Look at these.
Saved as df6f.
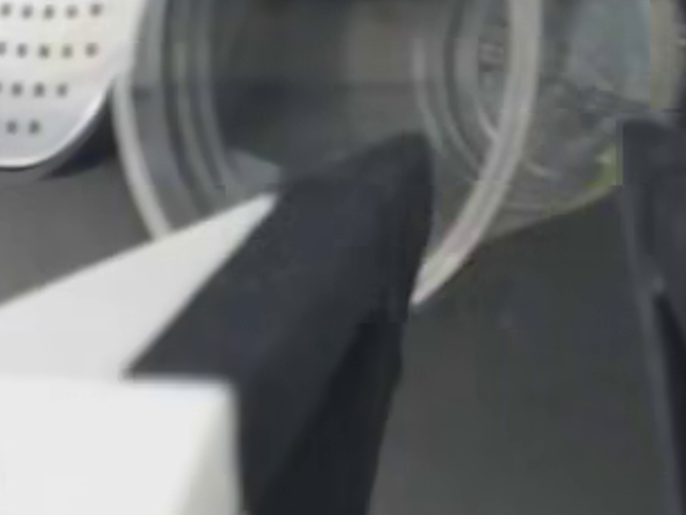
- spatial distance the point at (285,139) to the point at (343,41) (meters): 0.02
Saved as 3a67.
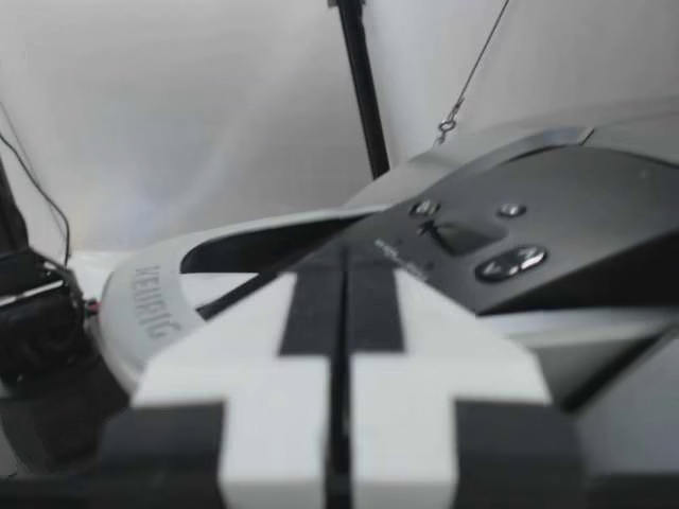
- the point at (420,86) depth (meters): 0.70
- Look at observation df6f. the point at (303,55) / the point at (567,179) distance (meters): 0.05
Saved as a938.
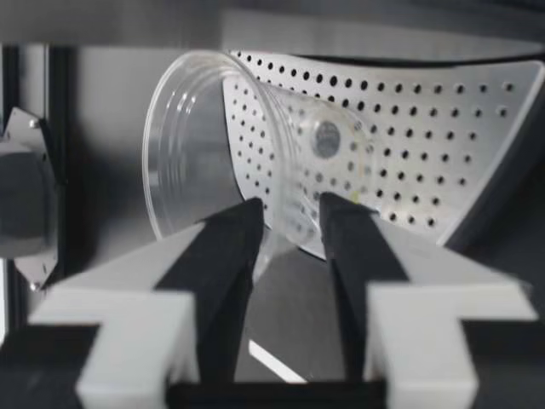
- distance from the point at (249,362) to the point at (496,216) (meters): 0.20
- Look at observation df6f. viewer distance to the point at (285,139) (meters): 0.25
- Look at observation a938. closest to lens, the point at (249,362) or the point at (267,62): point at (267,62)
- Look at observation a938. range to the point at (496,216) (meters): 0.22
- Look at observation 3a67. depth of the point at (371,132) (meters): 0.77
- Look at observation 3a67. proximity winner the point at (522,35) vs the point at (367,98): point at (522,35)
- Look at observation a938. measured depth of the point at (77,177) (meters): 0.57
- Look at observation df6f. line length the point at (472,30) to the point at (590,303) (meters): 0.06
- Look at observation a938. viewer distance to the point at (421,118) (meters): 0.21
